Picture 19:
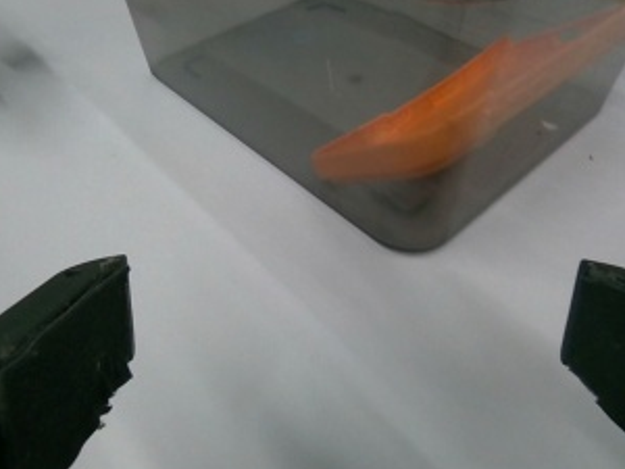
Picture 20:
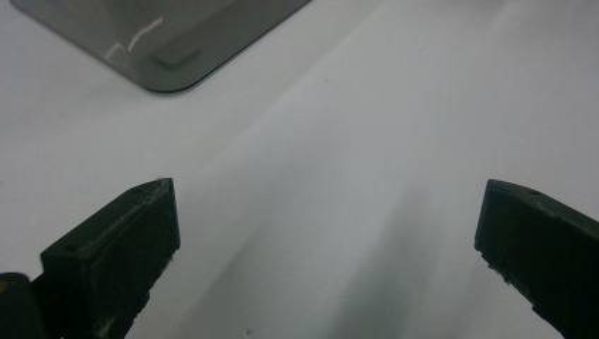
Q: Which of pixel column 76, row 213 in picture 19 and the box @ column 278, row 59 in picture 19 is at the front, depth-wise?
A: The box @ column 278, row 59 in picture 19
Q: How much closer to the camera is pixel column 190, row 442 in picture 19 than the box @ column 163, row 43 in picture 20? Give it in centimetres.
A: 5.0 cm
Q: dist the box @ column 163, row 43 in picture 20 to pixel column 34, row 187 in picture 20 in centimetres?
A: Approximately 10.7 cm
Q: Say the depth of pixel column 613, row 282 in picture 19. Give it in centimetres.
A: Approximately 7.8 cm
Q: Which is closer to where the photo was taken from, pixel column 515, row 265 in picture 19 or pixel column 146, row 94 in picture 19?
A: Pixel column 515, row 265 in picture 19
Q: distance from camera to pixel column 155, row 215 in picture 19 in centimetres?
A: Approximately 20.5 cm
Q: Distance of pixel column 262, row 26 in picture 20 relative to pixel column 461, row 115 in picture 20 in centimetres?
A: Approximately 13.7 cm
